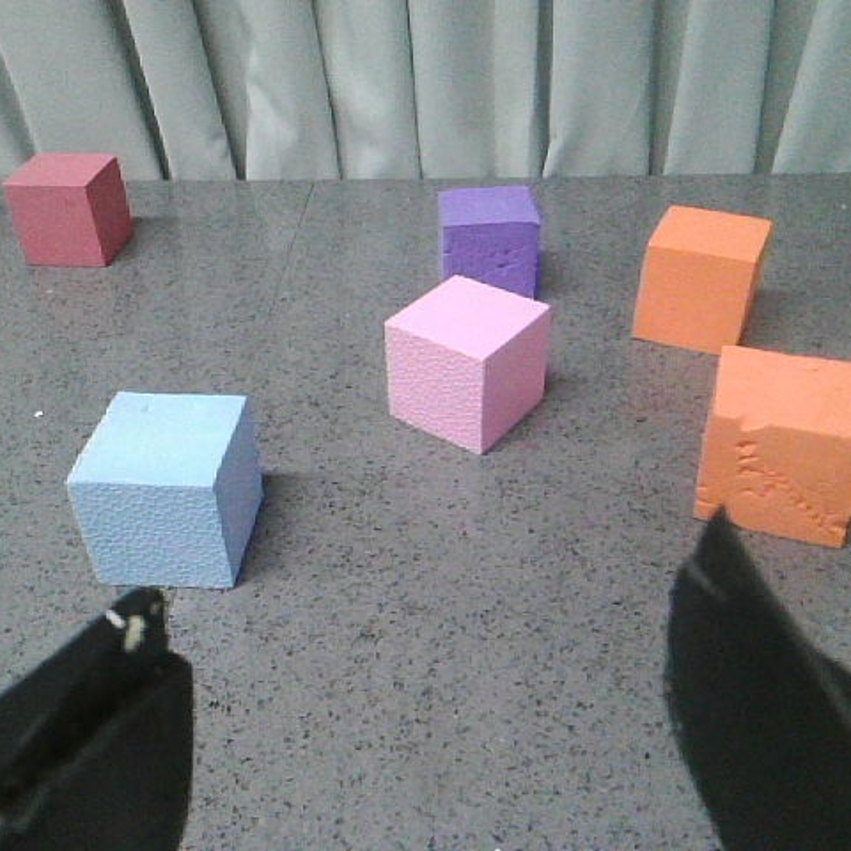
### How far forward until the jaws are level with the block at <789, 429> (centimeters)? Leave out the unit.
23.6

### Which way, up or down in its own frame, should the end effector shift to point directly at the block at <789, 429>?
down

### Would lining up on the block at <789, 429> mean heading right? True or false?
True.

